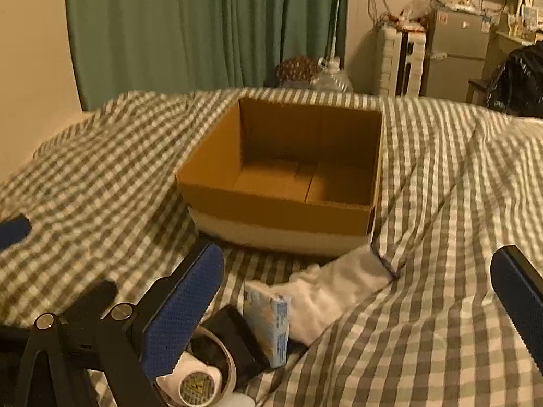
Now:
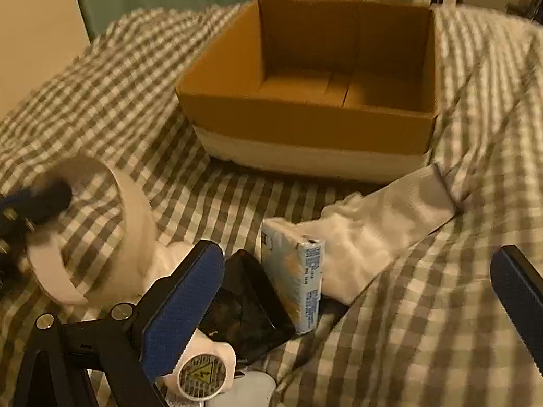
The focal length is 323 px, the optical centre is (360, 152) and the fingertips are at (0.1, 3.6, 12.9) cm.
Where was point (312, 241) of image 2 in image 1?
[281, 297]
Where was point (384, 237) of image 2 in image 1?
[335, 296]
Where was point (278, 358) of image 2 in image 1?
[256, 385]
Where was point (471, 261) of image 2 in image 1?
[398, 312]
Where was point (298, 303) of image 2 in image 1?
[271, 342]
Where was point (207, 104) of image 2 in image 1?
[200, 192]
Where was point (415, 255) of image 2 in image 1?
[359, 309]
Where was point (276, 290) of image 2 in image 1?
[254, 334]
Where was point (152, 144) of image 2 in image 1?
[151, 217]
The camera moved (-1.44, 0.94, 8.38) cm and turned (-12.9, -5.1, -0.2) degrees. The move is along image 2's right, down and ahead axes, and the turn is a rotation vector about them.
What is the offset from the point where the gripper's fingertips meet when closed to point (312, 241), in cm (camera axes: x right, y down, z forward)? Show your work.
Same point in image 1: (281, 297)
Lens distortion: too large to triangulate
Estimated depth ≈ 19.4 cm
Right of the camera ≈ -3.0 cm
Down from the camera ≈ 5.6 cm
From the fingertips = (right, down, depth) − fingertips = (-3.0, 5.6, 19.4) − (0.1, 3.6, 12.9) = (-3.1, 2.0, 6.5) cm
Would the fingertips close on that exact spot? no
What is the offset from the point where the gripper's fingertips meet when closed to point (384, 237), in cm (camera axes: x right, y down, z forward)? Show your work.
Same point in image 1: (335, 296)
Lens distortion: too large to triangulate
Estimated depth ≈ 22.3 cm
Right of the camera = (x − centre x) × depth / focal length = (384 − 360) × 22.3 / 323 = 1.7 cm
Down from the camera = (y − centre y) × depth / focal length = (237 − 152) × 22.3 / 323 = 5.9 cm
From the fingertips = (right, down, depth) − fingertips = (1.7, 5.9, 22.3) − (0.1, 3.6, 12.9) = (1.6, 2.3, 9.4) cm
Would the fingertips close on that exact spot? no
